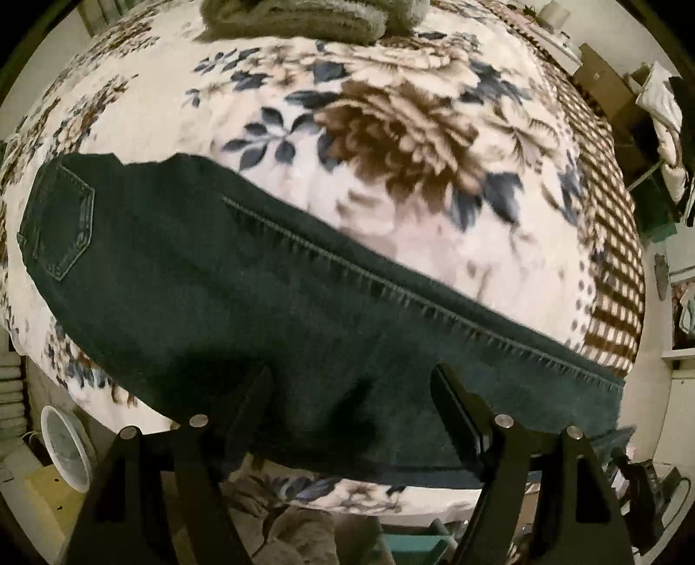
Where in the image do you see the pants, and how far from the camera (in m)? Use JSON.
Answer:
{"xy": [243, 296], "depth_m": 0.185}

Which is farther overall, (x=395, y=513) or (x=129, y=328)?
(x=395, y=513)

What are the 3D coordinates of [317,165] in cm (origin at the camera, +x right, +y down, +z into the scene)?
(-2.8, -11.2, 20.8)

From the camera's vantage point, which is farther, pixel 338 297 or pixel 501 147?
pixel 501 147

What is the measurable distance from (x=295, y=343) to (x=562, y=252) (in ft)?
0.929

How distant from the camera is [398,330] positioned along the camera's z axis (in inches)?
7.67

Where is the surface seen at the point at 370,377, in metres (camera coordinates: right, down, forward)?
(0.014, 0.059, 0.191)

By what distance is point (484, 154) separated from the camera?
22.2 centimetres

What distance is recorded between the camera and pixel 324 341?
18.9 centimetres

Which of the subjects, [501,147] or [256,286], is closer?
[256,286]

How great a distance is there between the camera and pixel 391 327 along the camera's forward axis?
19.4cm

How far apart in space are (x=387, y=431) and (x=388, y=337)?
0.076m

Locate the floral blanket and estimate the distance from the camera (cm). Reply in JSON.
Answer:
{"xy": [391, 144], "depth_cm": 21.4}

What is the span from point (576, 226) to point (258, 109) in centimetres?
37.5

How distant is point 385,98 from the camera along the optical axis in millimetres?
221

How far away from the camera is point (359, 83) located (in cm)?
21.9

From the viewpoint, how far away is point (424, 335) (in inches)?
7.75

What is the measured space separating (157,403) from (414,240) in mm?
256

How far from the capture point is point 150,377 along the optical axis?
0.169 m
